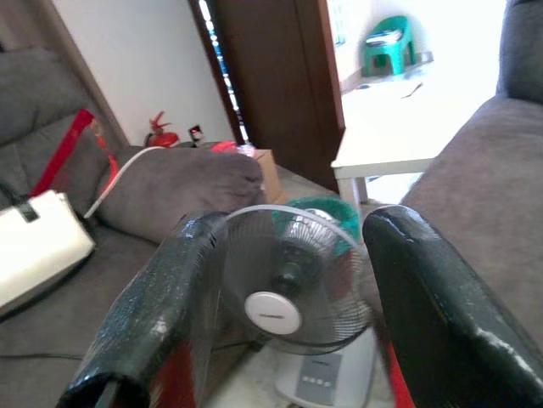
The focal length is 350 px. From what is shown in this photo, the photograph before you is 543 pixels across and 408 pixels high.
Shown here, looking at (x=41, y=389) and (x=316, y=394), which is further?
(x=316, y=394)

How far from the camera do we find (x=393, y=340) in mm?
87

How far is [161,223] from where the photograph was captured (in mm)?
801

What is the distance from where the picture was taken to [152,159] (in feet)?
3.17

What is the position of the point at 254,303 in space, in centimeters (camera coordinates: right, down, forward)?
(-3.1, 18.5, 62.2)

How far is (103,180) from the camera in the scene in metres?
1.01

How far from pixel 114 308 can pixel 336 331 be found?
2.191ft

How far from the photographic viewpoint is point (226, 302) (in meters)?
0.68

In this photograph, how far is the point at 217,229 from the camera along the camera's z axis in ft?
0.29

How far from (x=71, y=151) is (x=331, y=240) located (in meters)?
0.76

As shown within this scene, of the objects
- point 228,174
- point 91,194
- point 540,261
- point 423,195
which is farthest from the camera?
point 91,194

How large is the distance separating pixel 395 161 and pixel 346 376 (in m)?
0.62

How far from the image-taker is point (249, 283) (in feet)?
2.07

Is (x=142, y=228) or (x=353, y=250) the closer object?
(x=353, y=250)

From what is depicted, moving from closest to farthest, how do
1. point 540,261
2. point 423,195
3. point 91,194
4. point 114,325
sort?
point 114,325
point 540,261
point 423,195
point 91,194

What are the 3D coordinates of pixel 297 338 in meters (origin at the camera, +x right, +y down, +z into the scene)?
(0.048, 0.262, 0.651)

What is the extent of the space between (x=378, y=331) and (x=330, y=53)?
39.87 inches

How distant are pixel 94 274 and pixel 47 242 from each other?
153 mm

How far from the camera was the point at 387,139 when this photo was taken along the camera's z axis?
3.841 ft

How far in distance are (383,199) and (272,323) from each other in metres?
0.95

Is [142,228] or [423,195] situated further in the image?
[142,228]

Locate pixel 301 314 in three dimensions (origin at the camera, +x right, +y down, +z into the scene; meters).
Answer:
(0.052, 0.199, 0.602)

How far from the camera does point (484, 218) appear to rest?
44.4cm
